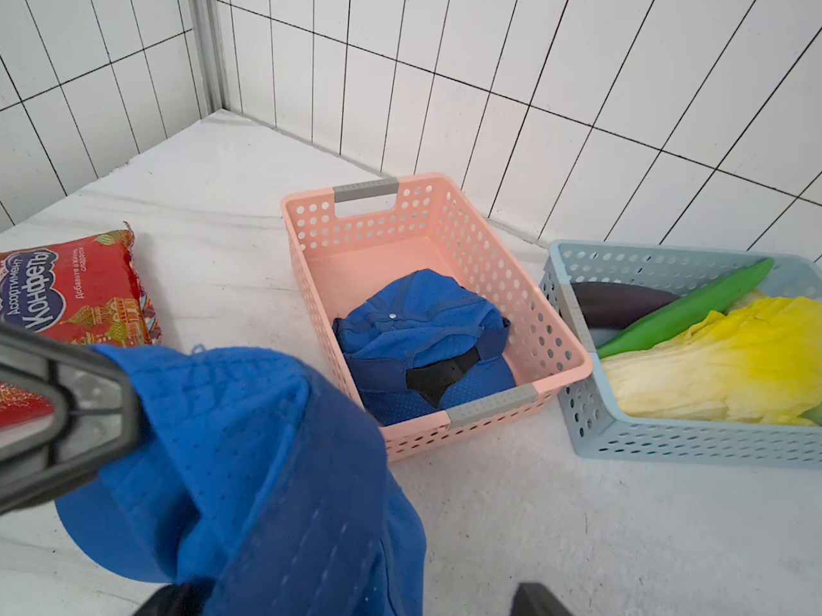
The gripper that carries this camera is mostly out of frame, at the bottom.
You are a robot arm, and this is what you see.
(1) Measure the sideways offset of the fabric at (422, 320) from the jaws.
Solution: Approximately 6.7 cm right.
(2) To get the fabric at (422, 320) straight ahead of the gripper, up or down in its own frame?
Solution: Shift down.
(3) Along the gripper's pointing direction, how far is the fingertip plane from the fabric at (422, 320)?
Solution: Something like 33.6 cm.
